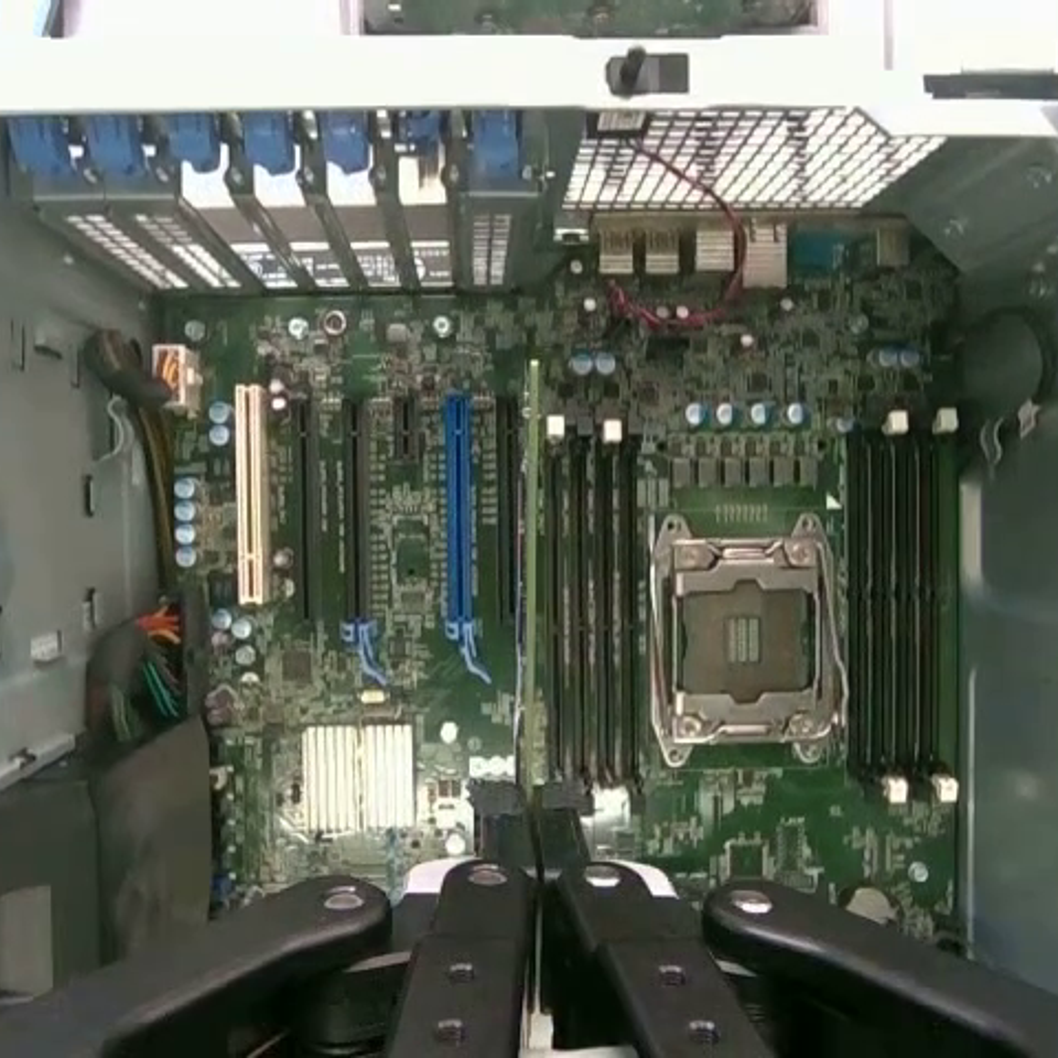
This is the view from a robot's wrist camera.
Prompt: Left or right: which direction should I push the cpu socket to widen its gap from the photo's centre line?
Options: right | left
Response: right

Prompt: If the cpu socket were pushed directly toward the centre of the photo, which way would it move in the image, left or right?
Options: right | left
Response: left

